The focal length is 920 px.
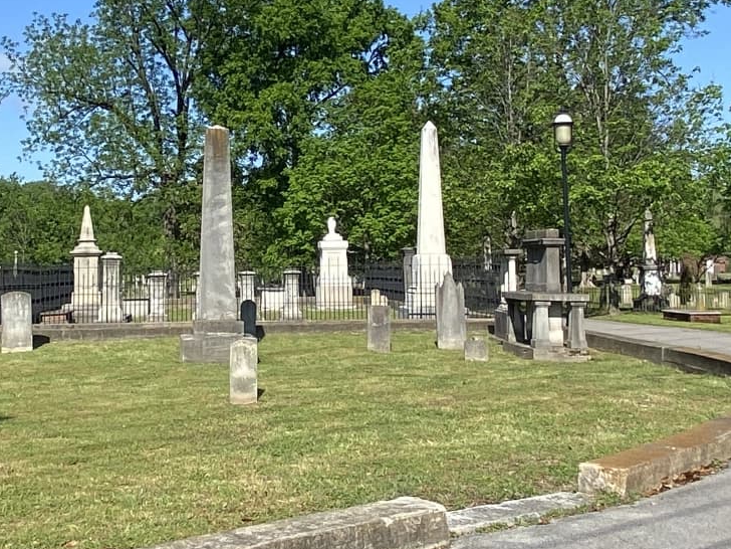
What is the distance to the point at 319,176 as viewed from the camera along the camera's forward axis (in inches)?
1448

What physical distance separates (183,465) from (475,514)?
2.34m

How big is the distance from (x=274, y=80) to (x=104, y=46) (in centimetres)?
775

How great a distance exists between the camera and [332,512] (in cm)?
510

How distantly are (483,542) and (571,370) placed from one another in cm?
865

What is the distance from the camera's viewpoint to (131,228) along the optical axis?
130ft

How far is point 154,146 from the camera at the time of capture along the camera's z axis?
3910 cm

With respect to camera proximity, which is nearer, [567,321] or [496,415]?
[496,415]

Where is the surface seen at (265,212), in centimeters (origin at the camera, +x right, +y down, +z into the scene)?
(-450, -279, 4098)

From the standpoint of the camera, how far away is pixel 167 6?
40.1 meters

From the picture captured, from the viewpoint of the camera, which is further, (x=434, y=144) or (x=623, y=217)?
(x=623, y=217)

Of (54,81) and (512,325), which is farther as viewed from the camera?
(54,81)

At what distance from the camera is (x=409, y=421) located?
29.5 ft

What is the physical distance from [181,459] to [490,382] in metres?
5.88

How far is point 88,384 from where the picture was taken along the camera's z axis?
12.3 metres

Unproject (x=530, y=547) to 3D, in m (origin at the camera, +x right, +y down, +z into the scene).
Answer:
(0.87, 1.44, 5.19)

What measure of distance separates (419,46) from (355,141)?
804 centimetres

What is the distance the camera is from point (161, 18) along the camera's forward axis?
4017cm

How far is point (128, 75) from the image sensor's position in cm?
3938

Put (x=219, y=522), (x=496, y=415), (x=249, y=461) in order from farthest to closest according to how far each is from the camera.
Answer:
1. (x=496, y=415)
2. (x=249, y=461)
3. (x=219, y=522)

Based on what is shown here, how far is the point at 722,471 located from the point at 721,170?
2747cm

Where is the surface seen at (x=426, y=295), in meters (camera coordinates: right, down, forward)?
(1.50, 0.49, 23.89)

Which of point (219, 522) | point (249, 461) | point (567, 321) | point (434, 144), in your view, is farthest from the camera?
point (434, 144)
